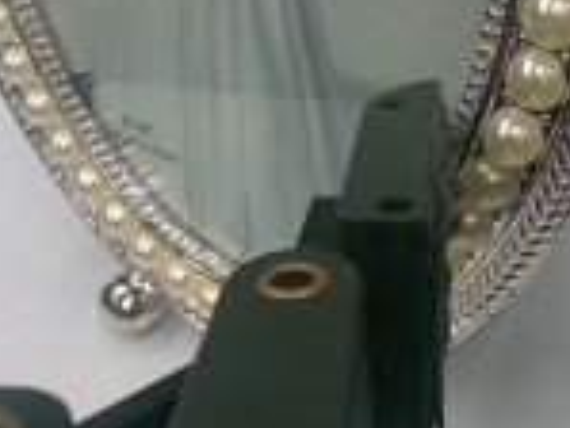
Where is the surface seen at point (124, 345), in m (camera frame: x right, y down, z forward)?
(-0.030, 0.026, 0.176)

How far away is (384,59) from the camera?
0.119 meters

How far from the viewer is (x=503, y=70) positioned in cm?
9.5

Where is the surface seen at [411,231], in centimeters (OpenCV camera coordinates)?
(1.2, 0.2, 7.8)

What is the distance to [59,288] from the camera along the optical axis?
19.1 cm

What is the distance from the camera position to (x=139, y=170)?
0.499 feet

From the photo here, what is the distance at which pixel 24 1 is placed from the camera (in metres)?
0.147

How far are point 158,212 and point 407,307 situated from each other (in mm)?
81

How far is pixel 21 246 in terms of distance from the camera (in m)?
0.202

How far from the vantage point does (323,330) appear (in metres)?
0.070

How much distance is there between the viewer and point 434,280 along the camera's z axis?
0.269 ft

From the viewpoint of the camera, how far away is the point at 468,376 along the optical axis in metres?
0.148

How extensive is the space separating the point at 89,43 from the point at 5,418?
90mm

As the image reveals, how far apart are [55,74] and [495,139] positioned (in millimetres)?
85

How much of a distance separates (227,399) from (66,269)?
135 millimetres

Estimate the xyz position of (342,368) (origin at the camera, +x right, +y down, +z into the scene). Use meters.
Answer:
(0.005, 0.012, 0.066)

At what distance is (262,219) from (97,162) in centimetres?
3.1
